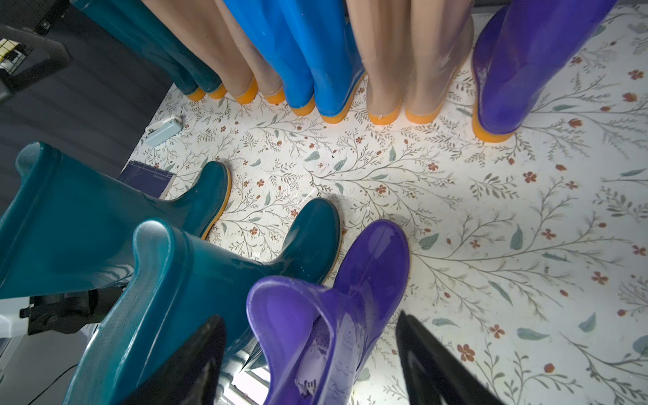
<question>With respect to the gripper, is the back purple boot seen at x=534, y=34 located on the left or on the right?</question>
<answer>right</answer>
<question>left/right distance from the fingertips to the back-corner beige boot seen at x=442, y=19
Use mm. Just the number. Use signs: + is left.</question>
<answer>-135</answer>
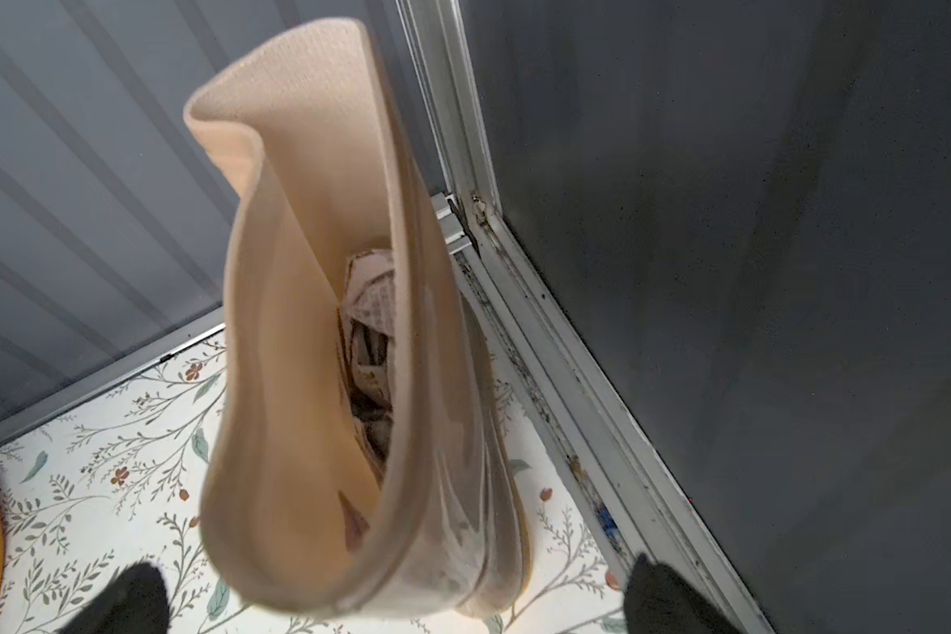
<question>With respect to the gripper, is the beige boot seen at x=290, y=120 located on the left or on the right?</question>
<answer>left</answer>
